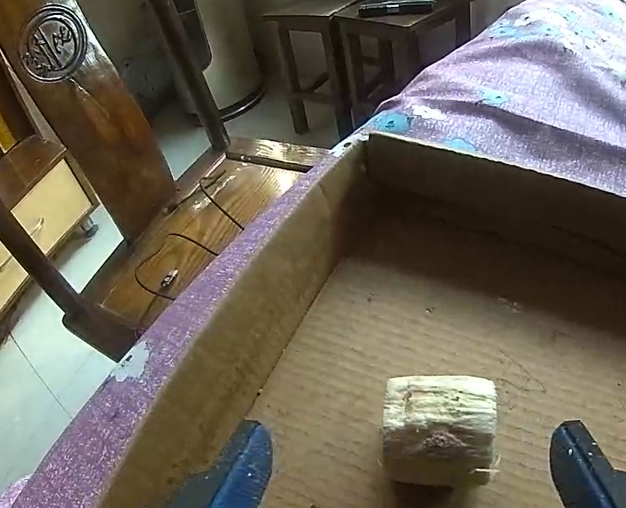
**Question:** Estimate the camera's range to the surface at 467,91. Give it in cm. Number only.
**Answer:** 26.5

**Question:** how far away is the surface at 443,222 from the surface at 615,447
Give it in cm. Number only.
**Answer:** 11.6

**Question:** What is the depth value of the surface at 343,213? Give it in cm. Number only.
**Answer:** 18.7

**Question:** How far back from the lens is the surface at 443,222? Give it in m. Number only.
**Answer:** 0.193

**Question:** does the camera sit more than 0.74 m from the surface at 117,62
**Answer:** yes

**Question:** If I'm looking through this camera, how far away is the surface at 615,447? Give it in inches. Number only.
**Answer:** 4.7

